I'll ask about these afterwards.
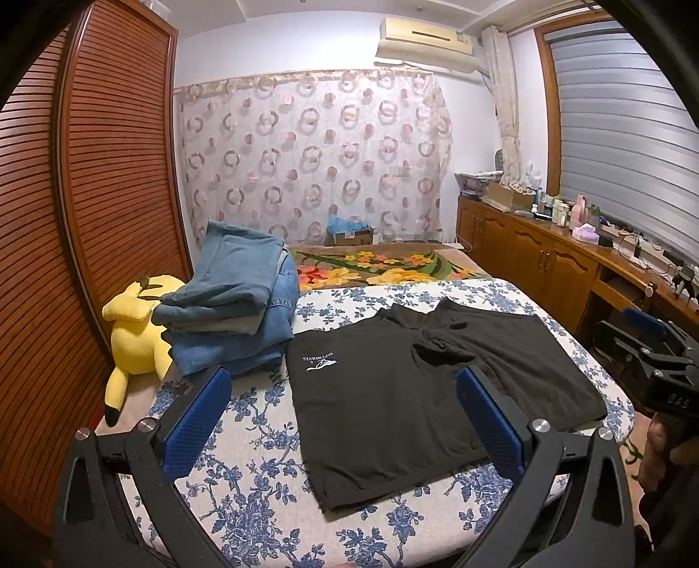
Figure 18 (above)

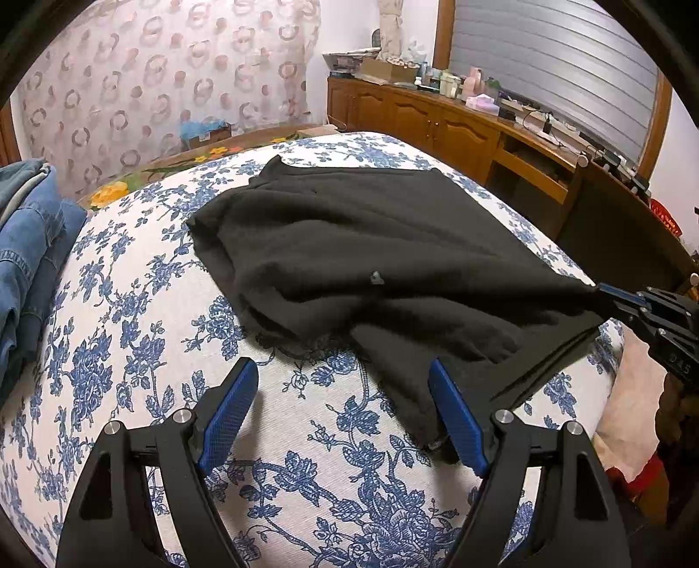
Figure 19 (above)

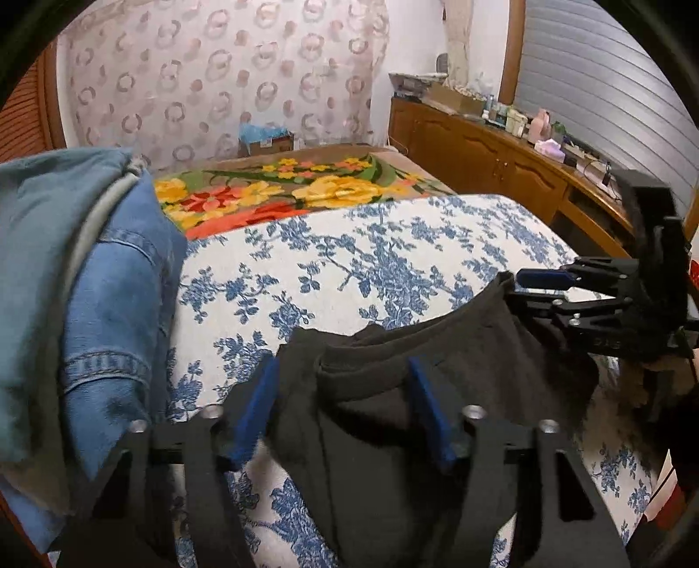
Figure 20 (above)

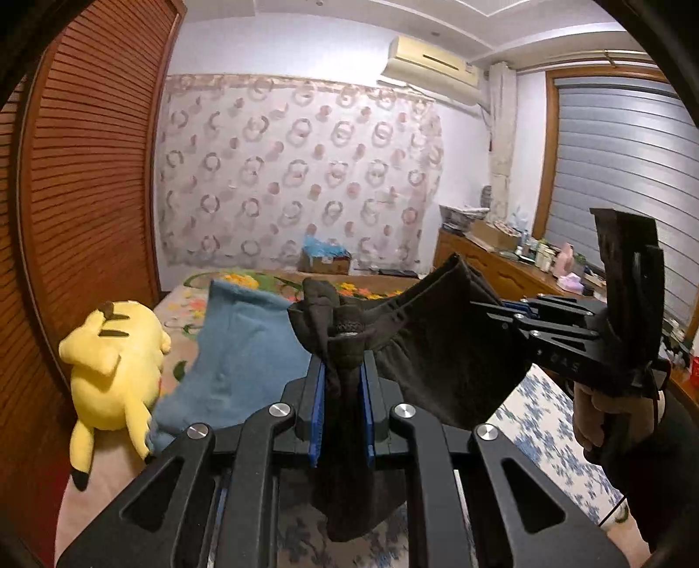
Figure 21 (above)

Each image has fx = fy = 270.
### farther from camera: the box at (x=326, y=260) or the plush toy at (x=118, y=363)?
The box

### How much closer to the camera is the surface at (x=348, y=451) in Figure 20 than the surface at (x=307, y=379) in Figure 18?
0.7 feet

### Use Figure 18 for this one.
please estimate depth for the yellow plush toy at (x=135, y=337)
1.7 feet

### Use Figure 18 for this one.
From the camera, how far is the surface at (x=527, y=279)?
4.7 feet

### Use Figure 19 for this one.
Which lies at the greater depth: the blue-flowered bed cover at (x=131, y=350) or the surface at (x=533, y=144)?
The surface at (x=533, y=144)

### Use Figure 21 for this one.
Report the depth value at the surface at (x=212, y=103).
4.6 feet

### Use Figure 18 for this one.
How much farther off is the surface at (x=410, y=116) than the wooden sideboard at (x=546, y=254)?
1.7 feet

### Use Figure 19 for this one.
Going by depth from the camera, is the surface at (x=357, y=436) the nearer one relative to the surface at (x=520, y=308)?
Yes

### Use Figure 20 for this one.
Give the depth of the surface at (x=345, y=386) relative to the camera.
0.4 feet

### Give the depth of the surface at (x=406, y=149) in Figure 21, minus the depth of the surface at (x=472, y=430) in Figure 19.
5.9 feet

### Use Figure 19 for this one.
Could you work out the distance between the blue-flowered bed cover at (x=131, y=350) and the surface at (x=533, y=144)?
4.3 feet

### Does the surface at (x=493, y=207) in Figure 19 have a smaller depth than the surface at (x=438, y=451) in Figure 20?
No

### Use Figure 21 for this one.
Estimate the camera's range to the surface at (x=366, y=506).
0.3 feet

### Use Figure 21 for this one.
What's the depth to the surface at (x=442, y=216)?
7.2 feet

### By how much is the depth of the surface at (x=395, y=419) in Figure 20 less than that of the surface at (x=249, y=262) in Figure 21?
6.2 feet

